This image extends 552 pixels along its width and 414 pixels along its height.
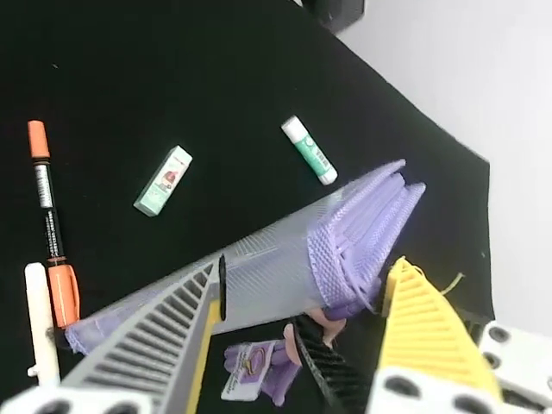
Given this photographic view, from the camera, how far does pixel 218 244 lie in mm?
367

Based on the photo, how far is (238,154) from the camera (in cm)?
41.0

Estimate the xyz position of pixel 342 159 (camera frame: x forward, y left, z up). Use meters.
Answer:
(0.511, -0.087, 0.062)

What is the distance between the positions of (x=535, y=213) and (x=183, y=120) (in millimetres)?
641

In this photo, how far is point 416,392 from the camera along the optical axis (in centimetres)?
7.4

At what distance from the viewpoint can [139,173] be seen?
337 millimetres

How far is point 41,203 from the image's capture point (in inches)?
11.23

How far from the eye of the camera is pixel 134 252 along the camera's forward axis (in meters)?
0.316

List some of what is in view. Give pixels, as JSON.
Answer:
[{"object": "purple tag", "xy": [254, 370]}]

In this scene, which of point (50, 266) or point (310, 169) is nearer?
point (50, 266)

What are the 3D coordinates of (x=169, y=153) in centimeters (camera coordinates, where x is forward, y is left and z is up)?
(36.1, 9.9, 5.0)

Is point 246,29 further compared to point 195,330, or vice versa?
point 246,29

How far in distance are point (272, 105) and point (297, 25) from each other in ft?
0.485

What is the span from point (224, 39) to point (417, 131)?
1.194ft

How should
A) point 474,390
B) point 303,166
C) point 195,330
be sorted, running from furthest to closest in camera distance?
point 303,166 > point 195,330 > point 474,390

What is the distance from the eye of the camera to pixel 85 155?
314 millimetres

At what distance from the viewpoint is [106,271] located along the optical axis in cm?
30.0

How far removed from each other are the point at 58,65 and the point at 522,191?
29.13 inches
